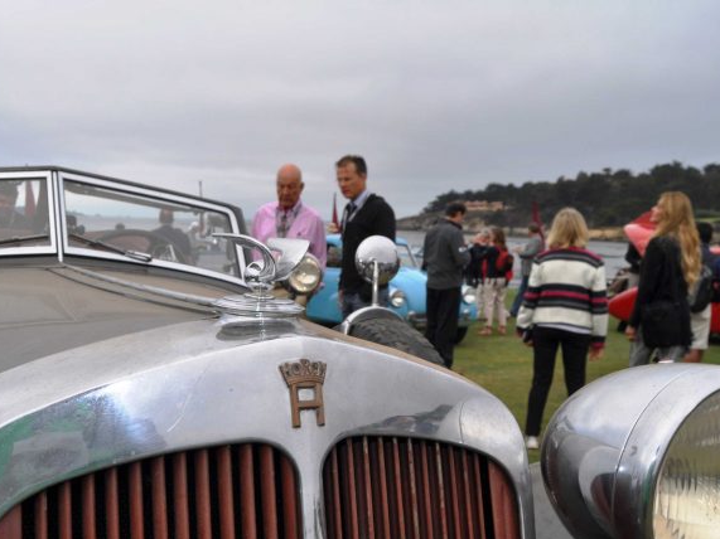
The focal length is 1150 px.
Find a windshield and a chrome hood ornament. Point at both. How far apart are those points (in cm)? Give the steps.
Windshield: at (33, 221), depth: about 274.6 cm
Chrome hood ornament: at (264, 280), depth: about 179.4 cm
Offset across the image: about 61.6 cm
Depth offset = 274.6 - 179.4 = 95.2 cm
Straight-line distance = sqrt(offset across the image^2 + depth offset^2) = sqrt(61.6^2 + 95.2^2) = 113.4 cm
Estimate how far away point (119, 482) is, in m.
1.557
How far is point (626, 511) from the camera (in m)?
1.747
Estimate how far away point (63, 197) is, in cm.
278.1
